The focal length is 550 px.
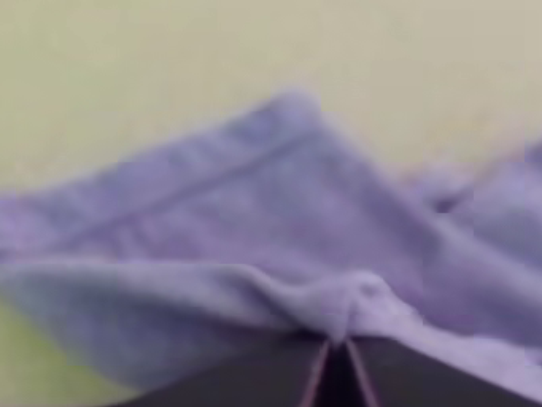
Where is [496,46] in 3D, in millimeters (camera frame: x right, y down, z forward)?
(129, -91, 290)

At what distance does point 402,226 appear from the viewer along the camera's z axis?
0.739 feet

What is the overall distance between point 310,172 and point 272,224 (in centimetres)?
2.8

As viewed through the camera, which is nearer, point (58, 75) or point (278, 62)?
point (58, 75)

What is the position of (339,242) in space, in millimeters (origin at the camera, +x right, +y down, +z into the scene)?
(28, 16, 226)

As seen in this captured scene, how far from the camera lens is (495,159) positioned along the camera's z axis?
27.4 cm

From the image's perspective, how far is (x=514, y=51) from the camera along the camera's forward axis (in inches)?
11.53

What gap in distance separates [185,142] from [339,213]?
0.238 feet

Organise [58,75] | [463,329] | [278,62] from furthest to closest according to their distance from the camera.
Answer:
[278,62], [58,75], [463,329]

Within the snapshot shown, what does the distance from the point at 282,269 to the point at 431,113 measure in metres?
0.116

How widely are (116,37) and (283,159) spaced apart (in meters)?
0.096

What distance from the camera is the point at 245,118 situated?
24.0cm

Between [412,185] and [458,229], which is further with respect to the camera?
[412,185]

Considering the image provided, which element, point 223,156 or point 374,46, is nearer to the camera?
point 223,156

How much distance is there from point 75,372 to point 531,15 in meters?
0.322

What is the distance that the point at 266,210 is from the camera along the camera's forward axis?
0.748ft

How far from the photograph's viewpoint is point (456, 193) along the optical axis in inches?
9.69

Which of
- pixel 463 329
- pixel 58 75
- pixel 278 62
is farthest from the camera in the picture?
pixel 278 62

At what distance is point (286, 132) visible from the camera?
0.235 m

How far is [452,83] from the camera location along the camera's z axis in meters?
0.276

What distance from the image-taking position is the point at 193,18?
0.247 meters

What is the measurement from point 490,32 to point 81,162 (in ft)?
0.765

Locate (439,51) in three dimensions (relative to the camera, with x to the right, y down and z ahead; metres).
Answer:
(0.090, -0.082, 0.278)
